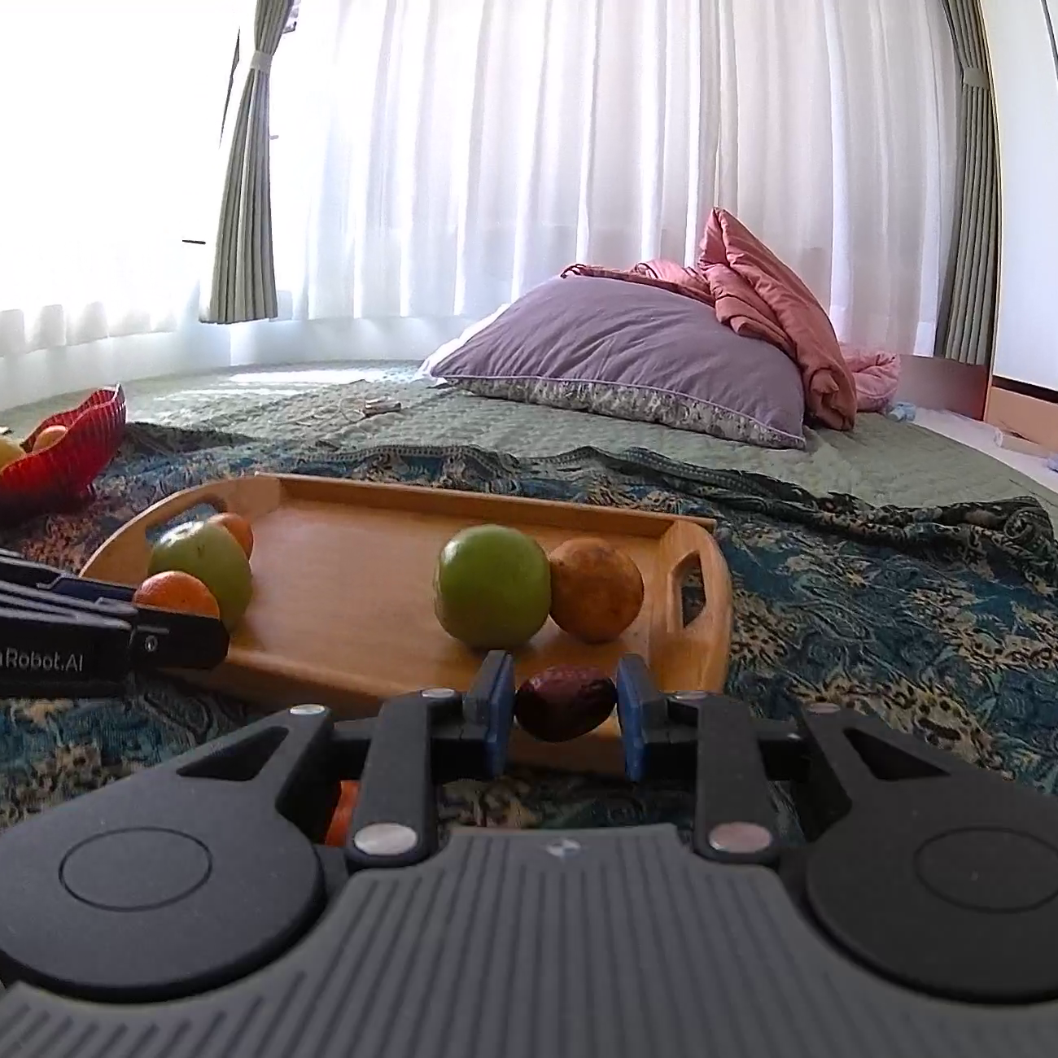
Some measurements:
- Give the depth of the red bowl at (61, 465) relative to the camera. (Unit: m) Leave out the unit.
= 0.393
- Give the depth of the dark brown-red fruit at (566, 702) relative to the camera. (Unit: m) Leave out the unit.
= 0.120
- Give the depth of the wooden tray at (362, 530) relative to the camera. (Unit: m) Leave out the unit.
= 0.422
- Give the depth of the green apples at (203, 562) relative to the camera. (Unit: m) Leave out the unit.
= 0.249
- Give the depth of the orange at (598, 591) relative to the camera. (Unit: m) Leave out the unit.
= 0.282
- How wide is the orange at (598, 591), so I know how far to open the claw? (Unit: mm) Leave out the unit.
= 45
